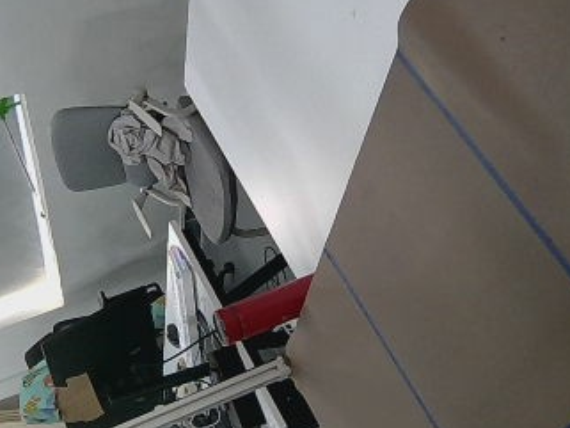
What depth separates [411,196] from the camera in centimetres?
96.3

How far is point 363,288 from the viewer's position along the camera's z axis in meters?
1.150

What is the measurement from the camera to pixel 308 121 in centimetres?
136.9

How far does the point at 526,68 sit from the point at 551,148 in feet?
0.238

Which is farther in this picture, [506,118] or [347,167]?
[347,167]

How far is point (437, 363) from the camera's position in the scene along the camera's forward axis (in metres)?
1.033

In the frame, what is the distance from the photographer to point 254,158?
162.6 centimetres

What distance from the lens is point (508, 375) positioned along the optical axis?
0.903m

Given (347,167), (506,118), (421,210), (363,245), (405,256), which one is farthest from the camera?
(347,167)

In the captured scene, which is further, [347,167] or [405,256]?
[347,167]

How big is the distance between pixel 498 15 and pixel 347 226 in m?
0.451

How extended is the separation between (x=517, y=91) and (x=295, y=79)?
2.130ft

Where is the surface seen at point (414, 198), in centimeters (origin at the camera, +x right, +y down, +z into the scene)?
(14.8, -1.8, 95.6)

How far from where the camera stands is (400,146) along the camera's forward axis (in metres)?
0.948

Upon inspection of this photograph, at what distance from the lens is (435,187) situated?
912 millimetres

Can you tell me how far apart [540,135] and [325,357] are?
70.0 centimetres

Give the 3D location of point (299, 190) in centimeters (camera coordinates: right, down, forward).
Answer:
(2.5, -4.1, 148.4)

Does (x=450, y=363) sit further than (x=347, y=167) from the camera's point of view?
No

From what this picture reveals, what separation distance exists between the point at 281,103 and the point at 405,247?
512mm

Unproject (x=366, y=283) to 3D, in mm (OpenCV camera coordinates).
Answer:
(111, 95, 1133)

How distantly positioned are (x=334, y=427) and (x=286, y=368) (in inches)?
5.95

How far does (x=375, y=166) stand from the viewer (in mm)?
1011

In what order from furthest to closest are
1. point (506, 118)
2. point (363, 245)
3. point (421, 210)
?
point (363, 245) > point (421, 210) > point (506, 118)
